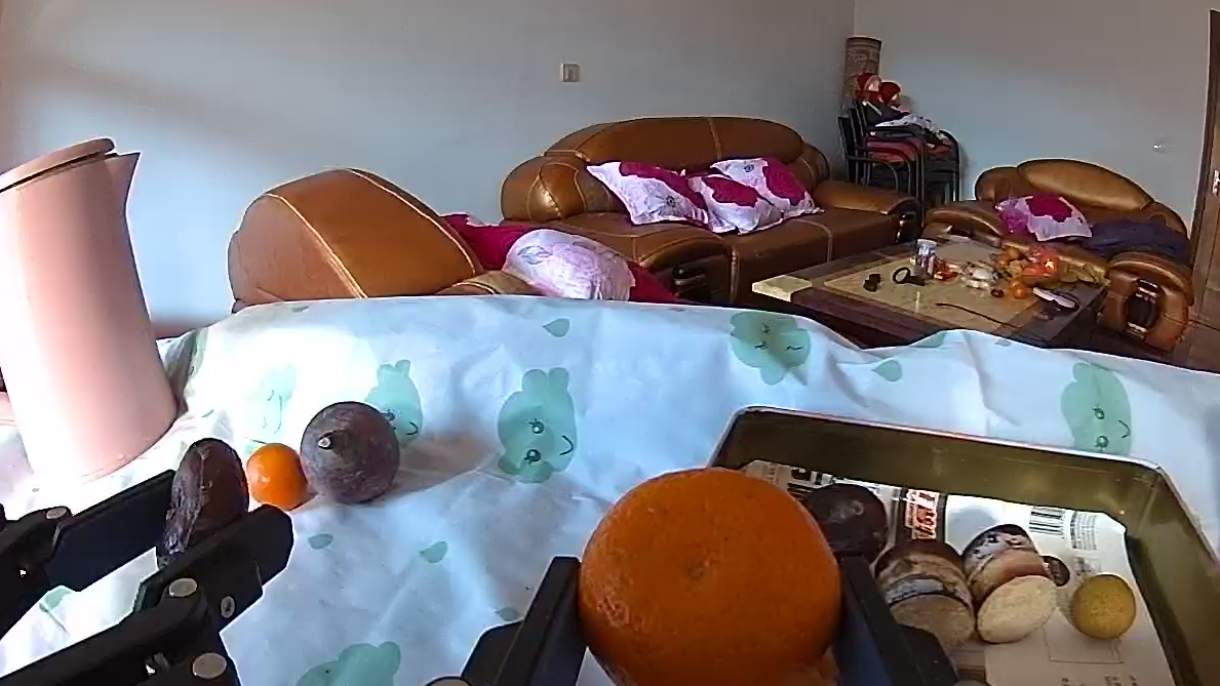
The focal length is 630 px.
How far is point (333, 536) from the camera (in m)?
0.252
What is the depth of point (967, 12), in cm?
345.4
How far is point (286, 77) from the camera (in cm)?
167.0
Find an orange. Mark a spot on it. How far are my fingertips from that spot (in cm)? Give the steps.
Where the fingertips would meet: at (709, 584), depth ≈ 12.9 cm
Orange: at (710, 581), depth ≈ 9.6 cm
Forward = object depth - fingertip depth = 9.6 - 12.9 = -3.3 cm
Right of the fingertips ≈ 0.0 cm
Down from the fingertips ≈ -1.0 cm
Distance = √(forward² + right² + down²) = √((-3.3)² + 0.0² + (-1.0)²) = 3.4 cm
